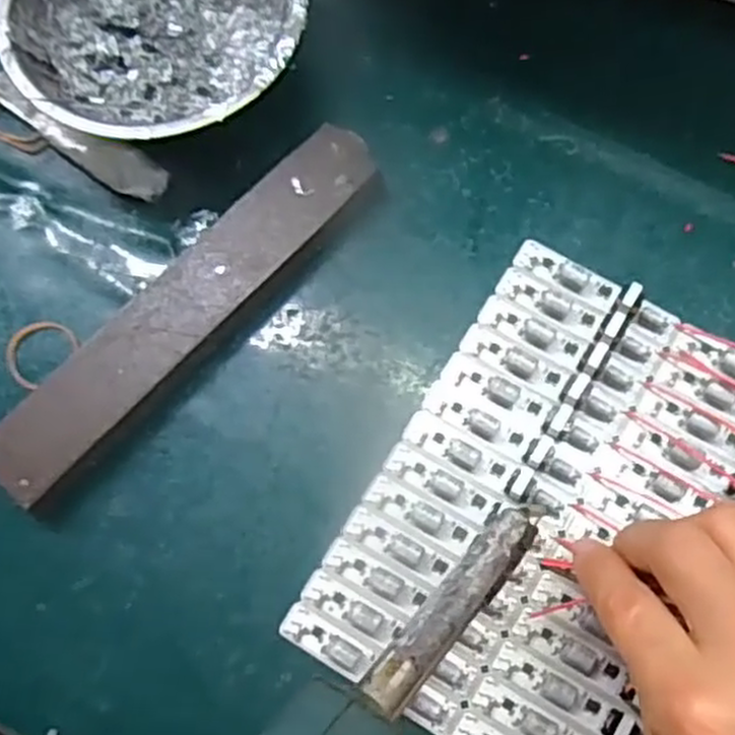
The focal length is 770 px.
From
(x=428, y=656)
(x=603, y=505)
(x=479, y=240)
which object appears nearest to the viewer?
(x=428, y=656)

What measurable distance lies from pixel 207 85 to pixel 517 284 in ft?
0.544

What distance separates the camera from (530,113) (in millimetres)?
354

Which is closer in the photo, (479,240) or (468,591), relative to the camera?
(468,591)

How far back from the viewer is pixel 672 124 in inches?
13.59

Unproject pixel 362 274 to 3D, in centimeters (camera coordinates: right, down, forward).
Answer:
(-0.1, -3.9, 34.1)

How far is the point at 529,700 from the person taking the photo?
0.270 meters

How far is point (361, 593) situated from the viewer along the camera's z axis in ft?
0.953

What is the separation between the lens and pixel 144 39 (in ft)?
1.237

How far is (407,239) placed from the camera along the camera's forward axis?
0.343m

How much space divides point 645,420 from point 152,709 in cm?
22.3

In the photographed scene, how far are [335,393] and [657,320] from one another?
0.137m

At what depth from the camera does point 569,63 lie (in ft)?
1.182

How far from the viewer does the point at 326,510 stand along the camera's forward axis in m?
0.307

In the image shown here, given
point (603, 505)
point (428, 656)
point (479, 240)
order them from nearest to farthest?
point (428, 656) → point (603, 505) → point (479, 240)

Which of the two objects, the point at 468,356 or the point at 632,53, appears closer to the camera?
the point at 468,356

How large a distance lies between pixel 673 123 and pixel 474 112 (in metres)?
0.089

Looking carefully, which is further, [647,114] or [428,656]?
[647,114]

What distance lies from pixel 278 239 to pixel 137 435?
100 millimetres

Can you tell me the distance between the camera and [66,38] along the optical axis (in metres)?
0.373

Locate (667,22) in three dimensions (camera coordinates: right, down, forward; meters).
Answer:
(0.138, -0.157, 0.359)

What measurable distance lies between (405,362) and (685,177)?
14.9 cm

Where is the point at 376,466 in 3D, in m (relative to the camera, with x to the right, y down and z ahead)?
(0.004, 0.041, 0.309)
